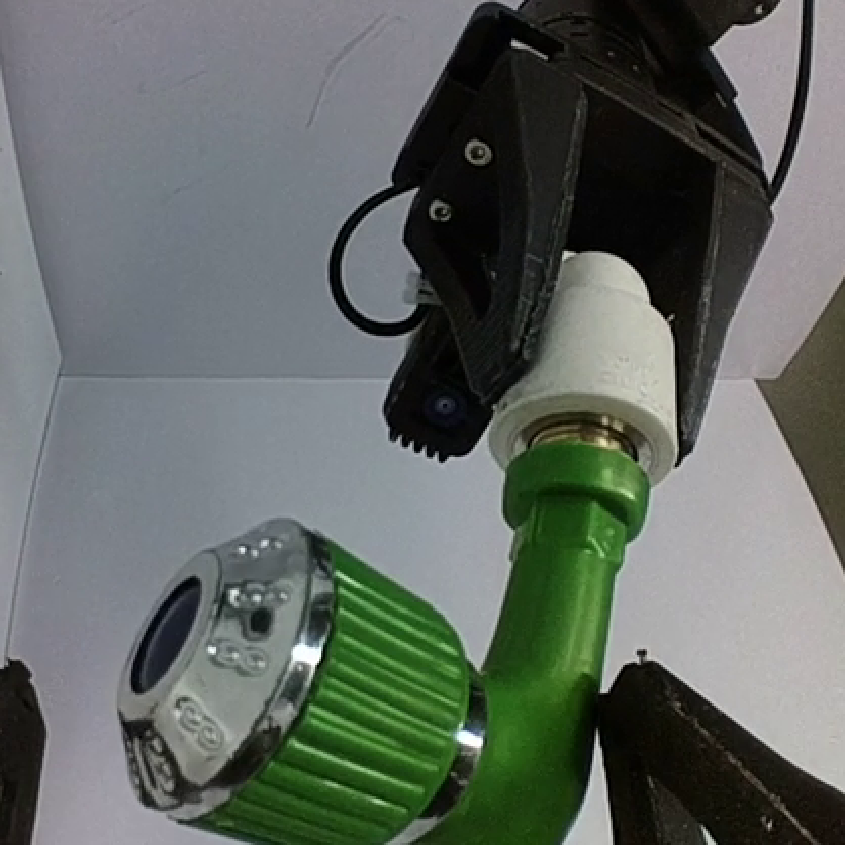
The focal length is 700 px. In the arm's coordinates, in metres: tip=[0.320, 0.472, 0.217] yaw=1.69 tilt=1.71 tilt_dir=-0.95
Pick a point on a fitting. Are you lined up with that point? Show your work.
Fitting: at (599, 374)
Going straight down, the gripper lands at: (336, 713)
Gap right in the picture ≈ -0.015 m (measured in the arm's xy plane; from this camera angle, the point appears right of the landing spot)
Gap up in the picture ≈ -0.051 m (measured in the arm's xy plane; from this camera angle, the point appears above the landing spot)
Picture right, in the arm's axes = (cos(yaw), sin(yaw)) = (cos(1.69), sin(1.69)) = (-0.119, 0.993)
Picture up, in the arm's axes = (-sin(yaw), cos(yaw)) = (-0.993, -0.119)
Move = gap right * picture right + gap up * picture up = -0.015 * (-0.119, 0.993) + (-0.051) * (-0.993, -0.119) = (0.052, -0.009) m
Goal = tip + move = (0.320, 0.472) + (0.052, -0.009) = (0.372, 0.463) m
Length of the move = sqrt(0.052^2 + (-0.009)^2) = 0.053 m
Lined up (within 0.02 m)? 0.053 >= 0.02, so no
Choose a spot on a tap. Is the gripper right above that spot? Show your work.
Tap: at (356, 708)
Going straight down, the gripper lands at: (336, 713)
Gap right in the picture ≈ 0.028 m
Gap up in the picture ≈ -0.014 m
Picture right, in the arm's axes = (cos(yaw), sin(yaw)) = (cos(1.69), sin(1.69)) = (-0.119, 0.993)
Picture up, in the arm's axes = (-sin(yaw), cos(yaw)) = (-0.993, -0.119)
Move = gap right * picture right + gap up * picture up = 0.028 * (-0.119, 0.993) + (-0.014) * (-0.993, -0.119) = (0.011, 0.029) m
Goal = tip + move = (0.320, 0.472) + (0.011, 0.029) = (0.331, 0.501) m
Length of the move = sqrt(0.011^2 + 0.029^2) = 0.031 m
Lined up (within 0.02 m)? 0.031 >= 0.02, so no
